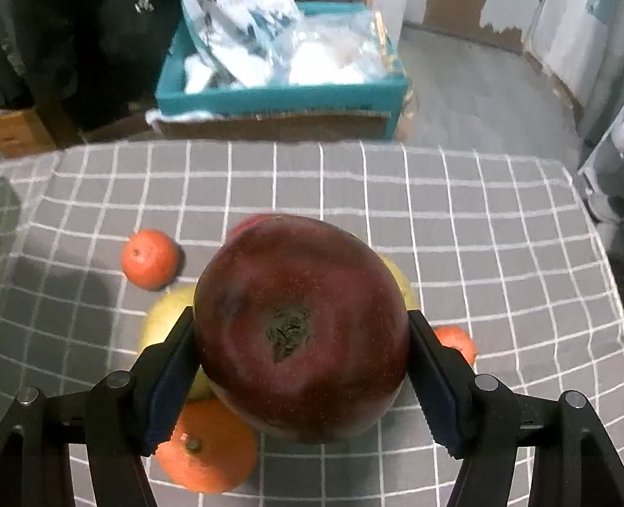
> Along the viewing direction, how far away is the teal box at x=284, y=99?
about 406 mm
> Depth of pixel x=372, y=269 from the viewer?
about 89 mm
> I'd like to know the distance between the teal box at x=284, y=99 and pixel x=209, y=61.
about 161 mm
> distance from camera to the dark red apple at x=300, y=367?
about 76 mm
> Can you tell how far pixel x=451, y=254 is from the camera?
about 278 mm
